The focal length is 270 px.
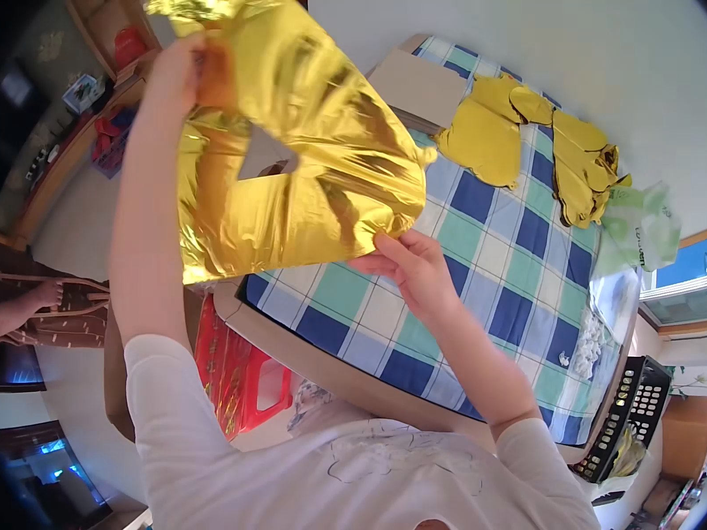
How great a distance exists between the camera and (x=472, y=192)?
18.09 inches

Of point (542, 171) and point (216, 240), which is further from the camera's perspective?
point (542, 171)

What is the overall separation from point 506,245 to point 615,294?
0.365 meters

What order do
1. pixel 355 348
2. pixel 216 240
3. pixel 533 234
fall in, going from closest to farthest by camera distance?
pixel 216 240 < pixel 355 348 < pixel 533 234

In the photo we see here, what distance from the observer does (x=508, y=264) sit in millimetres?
436

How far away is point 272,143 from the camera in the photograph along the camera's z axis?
24.0 cm

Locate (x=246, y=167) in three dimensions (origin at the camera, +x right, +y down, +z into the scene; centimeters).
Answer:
(-11.2, -9.9, 25.3)

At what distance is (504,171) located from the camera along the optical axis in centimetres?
46.8

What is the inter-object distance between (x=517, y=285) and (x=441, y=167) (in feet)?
0.860

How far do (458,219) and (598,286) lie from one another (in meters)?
0.372

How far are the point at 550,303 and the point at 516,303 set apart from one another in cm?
8.9

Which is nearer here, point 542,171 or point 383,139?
point 383,139

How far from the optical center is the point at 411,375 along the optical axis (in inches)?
15.48

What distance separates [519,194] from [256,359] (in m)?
0.779

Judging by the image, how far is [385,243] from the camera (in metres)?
0.277

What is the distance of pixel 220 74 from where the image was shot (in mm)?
204

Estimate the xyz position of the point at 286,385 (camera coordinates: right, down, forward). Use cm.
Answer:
(-26.3, 45.9, 95.1)

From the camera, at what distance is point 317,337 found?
40.2 centimetres

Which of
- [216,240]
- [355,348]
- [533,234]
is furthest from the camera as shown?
[533,234]

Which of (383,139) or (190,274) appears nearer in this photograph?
(383,139)

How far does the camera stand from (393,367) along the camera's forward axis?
397 millimetres

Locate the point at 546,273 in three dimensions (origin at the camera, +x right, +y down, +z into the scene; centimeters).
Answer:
(37.3, 1.8, 43.1)

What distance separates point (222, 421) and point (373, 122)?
0.667 meters
